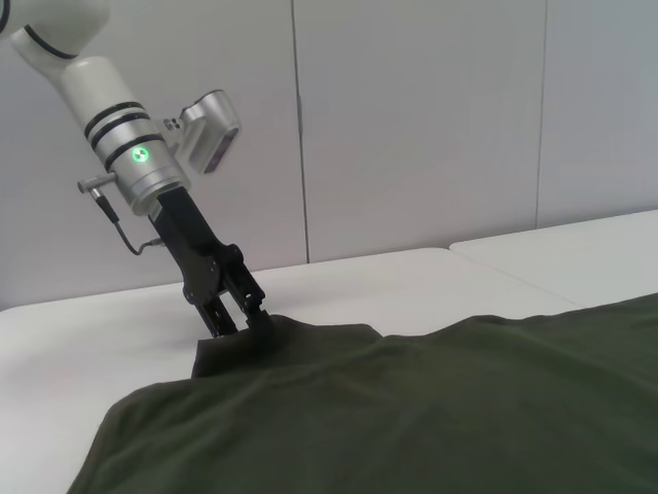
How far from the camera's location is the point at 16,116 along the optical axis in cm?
68.7

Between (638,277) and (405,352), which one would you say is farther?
(638,277)

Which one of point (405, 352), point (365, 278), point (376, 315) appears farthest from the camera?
point (365, 278)

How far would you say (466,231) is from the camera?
95.2 centimetres

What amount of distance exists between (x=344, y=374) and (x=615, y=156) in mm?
722

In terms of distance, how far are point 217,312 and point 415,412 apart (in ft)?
0.755

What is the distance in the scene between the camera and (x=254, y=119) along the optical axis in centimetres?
78.1

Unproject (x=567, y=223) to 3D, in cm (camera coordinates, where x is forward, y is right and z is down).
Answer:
(102.4, 37.9, -4.0)

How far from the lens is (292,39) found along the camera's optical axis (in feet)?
2.535

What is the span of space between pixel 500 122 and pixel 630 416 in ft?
1.879

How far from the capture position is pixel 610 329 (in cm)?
58.6

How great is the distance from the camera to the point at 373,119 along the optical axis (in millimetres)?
842

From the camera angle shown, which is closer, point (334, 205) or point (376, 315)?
point (376, 315)

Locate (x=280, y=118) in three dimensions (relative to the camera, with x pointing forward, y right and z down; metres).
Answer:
(0.793, -0.070, -0.165)

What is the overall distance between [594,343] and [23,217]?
2.029 ft

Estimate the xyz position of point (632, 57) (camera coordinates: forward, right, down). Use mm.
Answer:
(973, 460, -296)

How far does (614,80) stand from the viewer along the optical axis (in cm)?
97.3

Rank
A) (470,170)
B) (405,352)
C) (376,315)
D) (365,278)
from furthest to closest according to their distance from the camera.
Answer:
(470,170)
(365,278)
(376,315)
(405,352)

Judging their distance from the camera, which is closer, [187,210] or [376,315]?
[187,210]

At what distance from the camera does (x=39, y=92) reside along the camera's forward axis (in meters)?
0.688

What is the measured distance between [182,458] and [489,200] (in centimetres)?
67.6

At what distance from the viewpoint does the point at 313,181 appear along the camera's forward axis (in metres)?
0.833

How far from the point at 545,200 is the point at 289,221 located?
42.8 centimetres
